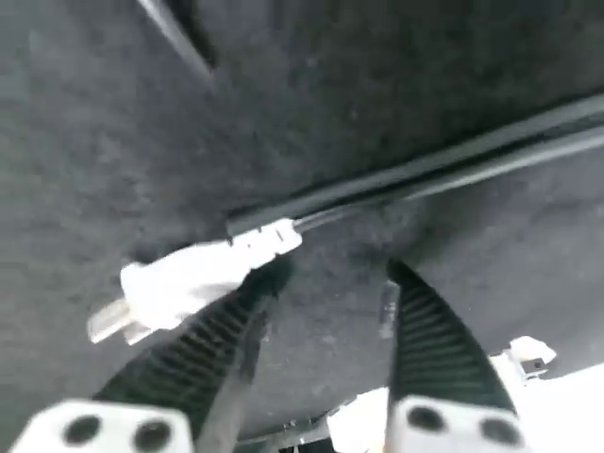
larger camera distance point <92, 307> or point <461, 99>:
Point <92, 307>
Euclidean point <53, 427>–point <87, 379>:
83 millimeters
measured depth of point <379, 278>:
132 millimeters
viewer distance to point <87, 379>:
147 millimeters
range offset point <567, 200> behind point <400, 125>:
32 millimeters
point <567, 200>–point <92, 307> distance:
132 millimeters
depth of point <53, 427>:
72 millimeters
